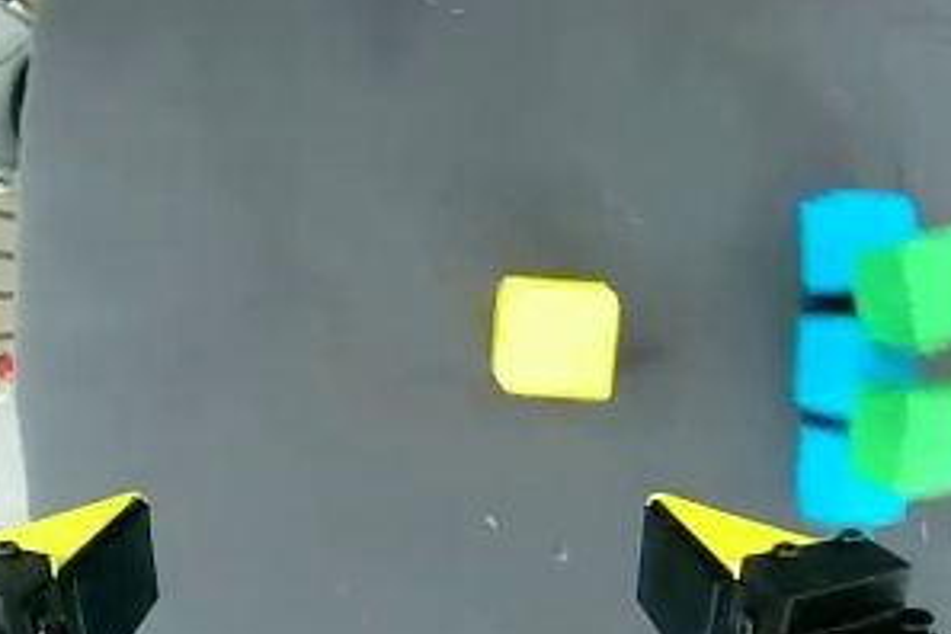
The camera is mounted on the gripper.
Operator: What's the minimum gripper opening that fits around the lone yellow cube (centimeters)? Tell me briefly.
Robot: Measured across, the lone yellow cube comes to 3.5 cm.
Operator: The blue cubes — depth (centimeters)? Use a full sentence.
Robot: From where the picture was taken, the blue cubes are about 17.9 cm away.
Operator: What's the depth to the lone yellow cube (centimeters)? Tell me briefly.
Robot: The depth at the lone yellow cube is 17.9 cm.
